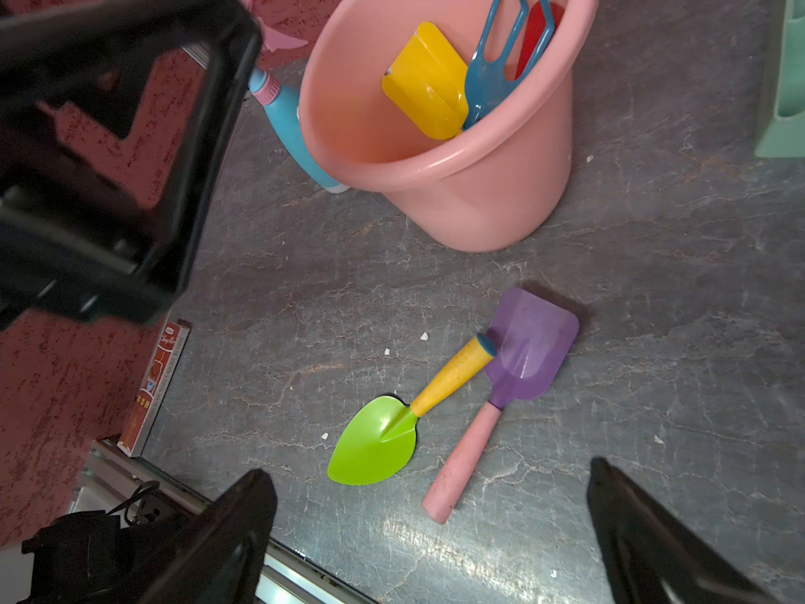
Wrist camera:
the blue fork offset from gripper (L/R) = Right by 52 mm.
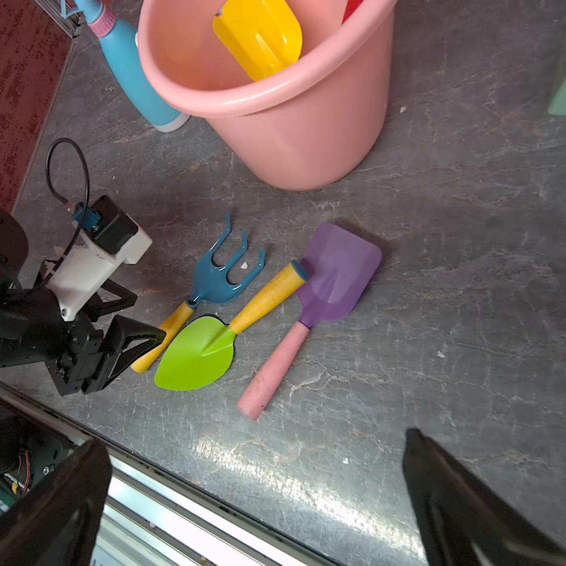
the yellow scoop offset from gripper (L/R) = Right by 1 mm.
